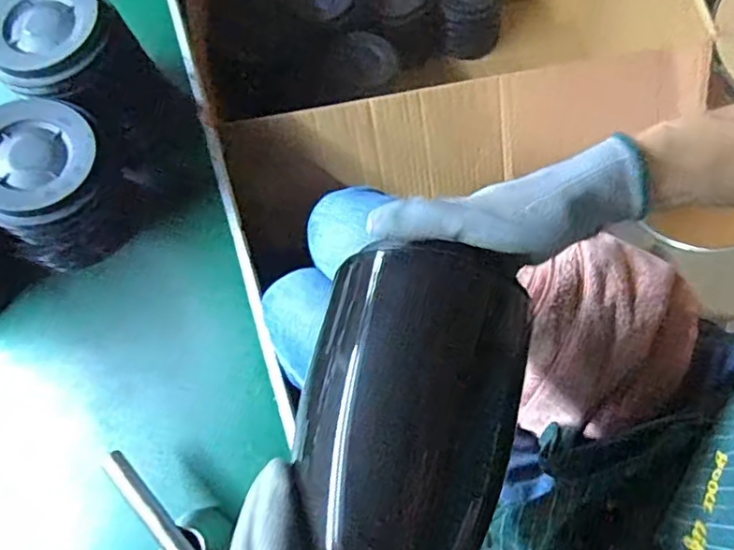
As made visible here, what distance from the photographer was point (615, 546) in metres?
0.406

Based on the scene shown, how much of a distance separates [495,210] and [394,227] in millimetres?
56

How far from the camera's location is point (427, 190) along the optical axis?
0.770 m

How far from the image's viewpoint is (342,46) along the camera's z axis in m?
0.971

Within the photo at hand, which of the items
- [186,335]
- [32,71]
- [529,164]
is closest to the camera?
[32,71]

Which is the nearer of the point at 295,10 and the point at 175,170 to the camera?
the point at 175,170

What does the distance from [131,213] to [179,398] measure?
0.210m

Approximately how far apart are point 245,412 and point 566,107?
0.550 metres

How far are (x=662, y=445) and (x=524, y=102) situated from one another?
484 millimetres

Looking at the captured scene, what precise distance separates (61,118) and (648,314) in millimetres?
540

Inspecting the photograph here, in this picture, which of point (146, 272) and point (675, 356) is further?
point (146, 272)

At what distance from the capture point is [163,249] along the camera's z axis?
26.05 inches

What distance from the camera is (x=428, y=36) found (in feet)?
3.488

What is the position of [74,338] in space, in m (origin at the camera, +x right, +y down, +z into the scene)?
(-0.296, 0.064, 0.621)

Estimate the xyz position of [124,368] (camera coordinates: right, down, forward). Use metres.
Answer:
(-0.241, 0.093, 0.609)

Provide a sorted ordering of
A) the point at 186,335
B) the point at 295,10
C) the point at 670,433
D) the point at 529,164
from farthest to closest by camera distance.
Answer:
1. the point at 295,10
2. the point at 529,164
3. the point at 186,335
4. the point at 670,433

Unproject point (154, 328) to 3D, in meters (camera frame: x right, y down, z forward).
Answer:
(-0.220, 0.056, 0.632)

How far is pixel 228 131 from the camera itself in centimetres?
71.6

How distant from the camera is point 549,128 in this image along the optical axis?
77.5 centimetres

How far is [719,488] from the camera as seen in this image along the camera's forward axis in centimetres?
32.3

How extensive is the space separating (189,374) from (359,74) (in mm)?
592

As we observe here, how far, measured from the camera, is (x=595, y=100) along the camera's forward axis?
767 millimetres
